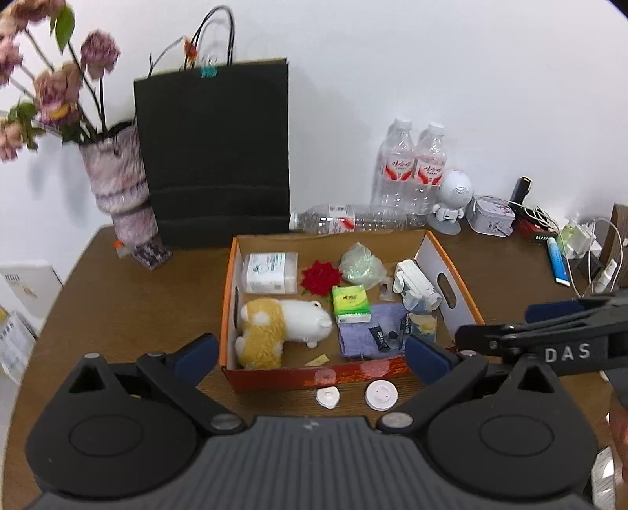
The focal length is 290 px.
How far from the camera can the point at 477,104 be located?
1.541 ft

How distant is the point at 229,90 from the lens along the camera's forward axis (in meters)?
0.361

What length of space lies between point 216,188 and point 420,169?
379 mm

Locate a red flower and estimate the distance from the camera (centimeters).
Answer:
(321, 278), 45.0 centimeters

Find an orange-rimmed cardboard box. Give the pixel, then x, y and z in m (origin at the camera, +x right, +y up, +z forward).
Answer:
(228,298), at (-0.107, -0.043, 0.358)

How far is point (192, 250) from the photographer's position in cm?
53.0

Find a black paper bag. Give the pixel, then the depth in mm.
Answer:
(216,157), 429 mm

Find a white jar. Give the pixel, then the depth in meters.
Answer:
(271,273), 0.432 meters

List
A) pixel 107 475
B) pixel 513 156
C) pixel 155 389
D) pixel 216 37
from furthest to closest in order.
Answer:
pixel 513 156 → pixel 216 37 → pixel 155 389 → pixel 107 475

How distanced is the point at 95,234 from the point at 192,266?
319 mm

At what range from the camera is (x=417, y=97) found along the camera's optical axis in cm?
47.0

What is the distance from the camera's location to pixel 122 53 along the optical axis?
1.144 ft

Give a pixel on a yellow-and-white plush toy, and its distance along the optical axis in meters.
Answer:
[283,326], 0.364 meters

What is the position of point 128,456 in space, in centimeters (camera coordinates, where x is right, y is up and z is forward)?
(-3.7, -3.8, 4.1)

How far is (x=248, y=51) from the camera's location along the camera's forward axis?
39.8 centimetres

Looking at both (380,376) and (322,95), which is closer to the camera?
(380,376)

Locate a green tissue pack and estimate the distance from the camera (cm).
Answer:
[350,304], 40.8 cm

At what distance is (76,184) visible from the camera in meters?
0.525

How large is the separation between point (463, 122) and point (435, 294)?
1.219 ft

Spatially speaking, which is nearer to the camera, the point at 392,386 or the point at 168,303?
the point at 392,386

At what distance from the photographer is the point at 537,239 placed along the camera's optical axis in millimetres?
592

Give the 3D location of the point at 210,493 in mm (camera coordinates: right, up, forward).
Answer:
(-18, -39, 37)

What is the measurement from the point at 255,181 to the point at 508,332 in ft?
1.390
